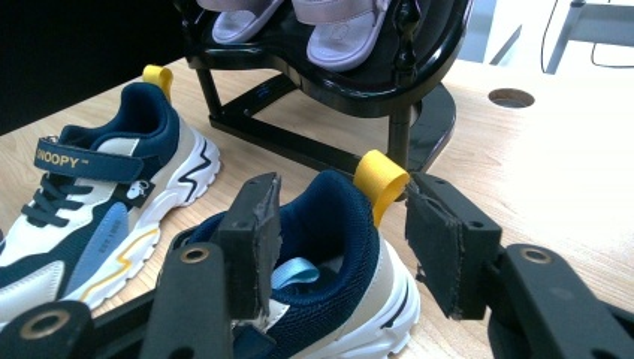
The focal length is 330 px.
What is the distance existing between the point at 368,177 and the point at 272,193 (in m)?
0.070

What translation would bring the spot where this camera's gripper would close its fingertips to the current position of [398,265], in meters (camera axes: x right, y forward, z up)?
(0.040, 0.078, -0.042)

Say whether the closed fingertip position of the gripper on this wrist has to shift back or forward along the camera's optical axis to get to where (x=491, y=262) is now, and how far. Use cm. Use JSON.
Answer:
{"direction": "back", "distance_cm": 3.9}

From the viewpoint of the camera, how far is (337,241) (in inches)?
6.88

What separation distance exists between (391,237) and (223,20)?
0.865ft

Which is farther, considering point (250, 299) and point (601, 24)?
point (601, 24)

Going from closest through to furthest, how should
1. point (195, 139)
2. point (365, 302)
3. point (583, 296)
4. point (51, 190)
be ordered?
point (583, 296), point (365, 302), point (51, 190), point (195, 139)

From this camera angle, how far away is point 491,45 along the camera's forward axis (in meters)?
1.576

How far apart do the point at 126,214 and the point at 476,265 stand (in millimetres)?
272

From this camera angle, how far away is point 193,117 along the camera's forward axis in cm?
43.6

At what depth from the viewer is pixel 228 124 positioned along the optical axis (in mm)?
391

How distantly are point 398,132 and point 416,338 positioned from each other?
0.141m

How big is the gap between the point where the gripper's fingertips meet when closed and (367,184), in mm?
44

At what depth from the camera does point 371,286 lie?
0.156m

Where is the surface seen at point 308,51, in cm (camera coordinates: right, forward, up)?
(-0.5, 25.5, 10.1)

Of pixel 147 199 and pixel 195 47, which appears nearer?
pixel 147 199

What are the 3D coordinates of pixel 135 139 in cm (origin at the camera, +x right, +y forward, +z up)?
(-14.7, 26.4, 3.3)

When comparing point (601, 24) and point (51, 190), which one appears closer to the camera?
point (51, 190)

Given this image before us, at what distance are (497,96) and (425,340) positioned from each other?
32.2cm

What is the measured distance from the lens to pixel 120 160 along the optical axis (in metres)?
0.252

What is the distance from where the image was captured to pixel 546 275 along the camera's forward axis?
0.061 metres

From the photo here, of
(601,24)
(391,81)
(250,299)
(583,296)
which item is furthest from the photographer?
(601,24)

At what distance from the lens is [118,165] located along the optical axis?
25.2 centimetres

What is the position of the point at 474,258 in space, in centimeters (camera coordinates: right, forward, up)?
(3.6, 7.3, -1.8)

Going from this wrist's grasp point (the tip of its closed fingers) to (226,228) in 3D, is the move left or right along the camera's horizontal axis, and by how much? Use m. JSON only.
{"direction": "left", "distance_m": 0.029}

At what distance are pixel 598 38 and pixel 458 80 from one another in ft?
4.507

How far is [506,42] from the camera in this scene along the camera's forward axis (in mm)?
1765
